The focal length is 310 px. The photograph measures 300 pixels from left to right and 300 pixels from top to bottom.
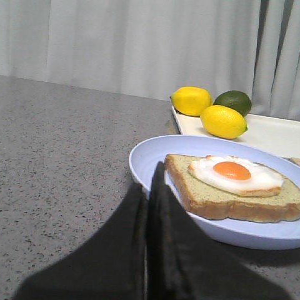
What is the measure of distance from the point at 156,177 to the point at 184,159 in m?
0.250

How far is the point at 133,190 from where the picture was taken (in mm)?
118

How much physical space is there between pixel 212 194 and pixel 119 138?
216mm

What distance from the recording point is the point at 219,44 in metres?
0.737

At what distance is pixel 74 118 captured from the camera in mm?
534

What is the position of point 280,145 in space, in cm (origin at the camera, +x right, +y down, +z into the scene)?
(24.0, -0.8, 56.3)

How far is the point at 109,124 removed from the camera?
53.5cm

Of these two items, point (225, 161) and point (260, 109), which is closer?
point (225, 161)

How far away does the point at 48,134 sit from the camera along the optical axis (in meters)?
0.448

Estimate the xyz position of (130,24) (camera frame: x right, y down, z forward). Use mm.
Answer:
(-45, -299, 717)

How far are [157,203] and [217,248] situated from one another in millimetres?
33

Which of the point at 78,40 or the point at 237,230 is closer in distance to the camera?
the point at 237,230

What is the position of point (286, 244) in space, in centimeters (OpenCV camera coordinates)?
(10.8, 7.5, 24.7)

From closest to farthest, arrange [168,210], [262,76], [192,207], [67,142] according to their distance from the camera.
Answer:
[168,210] → [192,207] → [67,142] → [262,76]

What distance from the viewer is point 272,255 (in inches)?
10.60

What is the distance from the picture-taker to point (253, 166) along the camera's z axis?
1.187 ft

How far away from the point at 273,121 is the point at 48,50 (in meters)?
0.559

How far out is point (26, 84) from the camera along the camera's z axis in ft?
2.324

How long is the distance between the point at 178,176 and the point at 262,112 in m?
0.563

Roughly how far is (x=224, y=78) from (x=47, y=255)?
660mm

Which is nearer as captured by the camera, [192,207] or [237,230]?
[237,230]

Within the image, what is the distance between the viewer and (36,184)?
31.6 centimetres

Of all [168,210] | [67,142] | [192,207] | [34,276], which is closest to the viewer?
[34,276]
